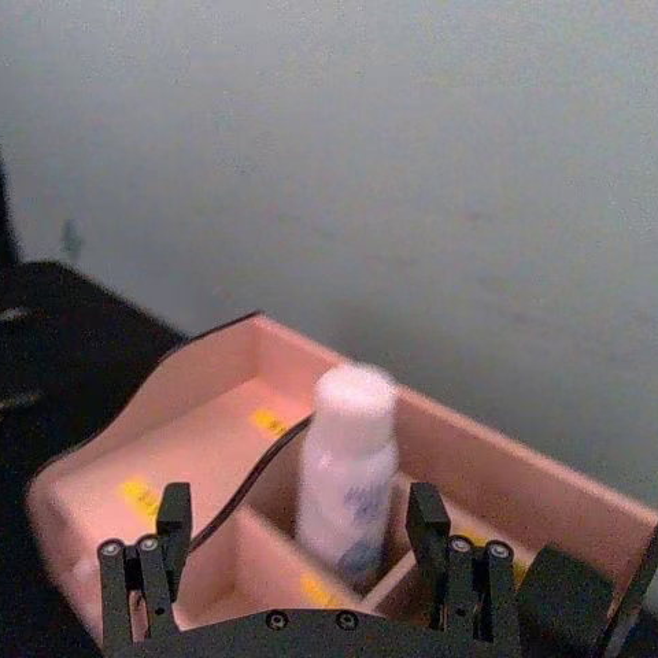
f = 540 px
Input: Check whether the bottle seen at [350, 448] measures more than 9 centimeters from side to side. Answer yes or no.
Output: No
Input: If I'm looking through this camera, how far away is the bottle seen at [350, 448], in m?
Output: 0.23
